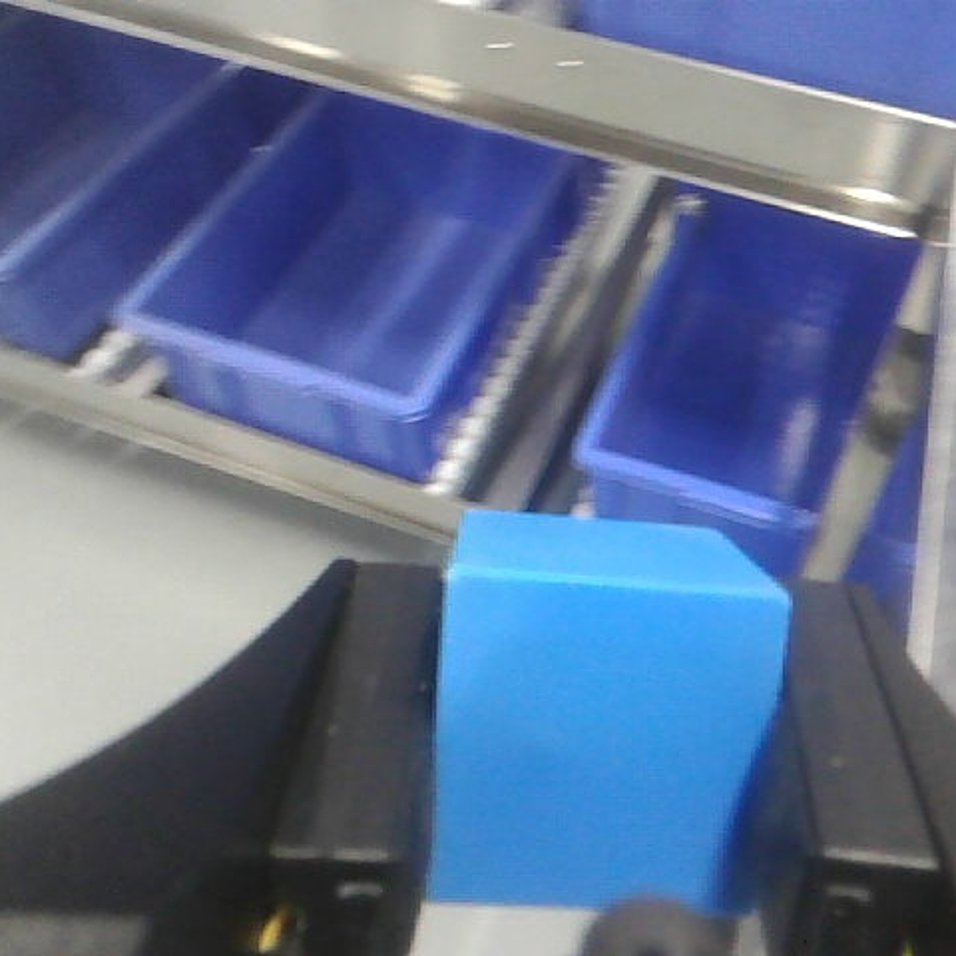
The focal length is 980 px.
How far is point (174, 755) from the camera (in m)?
0.07
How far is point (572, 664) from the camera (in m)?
0.10
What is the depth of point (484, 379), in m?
1.19
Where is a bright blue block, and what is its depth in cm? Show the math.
Position in the image: (604, 739)
Endpoints: (598, 906), (621, 522)
Size in pixels = √((621 - 598)² + (906 - 522)²) = 385 px
Physical size ≈ 4.2 cm
Distance from the camera = focal length × physical size / size in pixels = 980 × 4.2 / 385 = 10.7 cm
